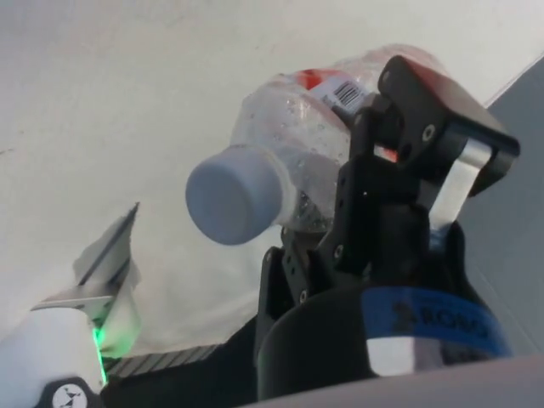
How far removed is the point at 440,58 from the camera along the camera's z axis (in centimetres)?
58.4

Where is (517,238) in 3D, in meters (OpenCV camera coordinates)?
(0.518, 0.053, 1.109)

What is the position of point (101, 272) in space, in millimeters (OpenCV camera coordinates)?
(-209, 72, 634)

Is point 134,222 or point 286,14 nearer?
point 286,14

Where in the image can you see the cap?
(234, 194)

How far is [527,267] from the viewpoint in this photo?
109.7 centimetres

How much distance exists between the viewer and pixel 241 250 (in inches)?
29.67

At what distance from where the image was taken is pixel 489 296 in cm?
114.3

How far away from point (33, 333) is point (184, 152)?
0.277m

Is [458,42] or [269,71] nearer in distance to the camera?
[269,71]

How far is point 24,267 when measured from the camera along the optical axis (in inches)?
21.61

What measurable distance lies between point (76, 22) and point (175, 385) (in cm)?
89.6

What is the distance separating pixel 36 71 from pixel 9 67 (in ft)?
0.057

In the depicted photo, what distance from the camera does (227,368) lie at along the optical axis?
3.837 feet

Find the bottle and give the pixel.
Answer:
(285, 127)

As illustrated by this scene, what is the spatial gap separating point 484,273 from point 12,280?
94.9 cm

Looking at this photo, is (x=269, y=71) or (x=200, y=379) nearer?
(x=269, y=71)

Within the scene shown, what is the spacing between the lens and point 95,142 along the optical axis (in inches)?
17.69

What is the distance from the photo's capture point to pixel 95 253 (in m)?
0.591
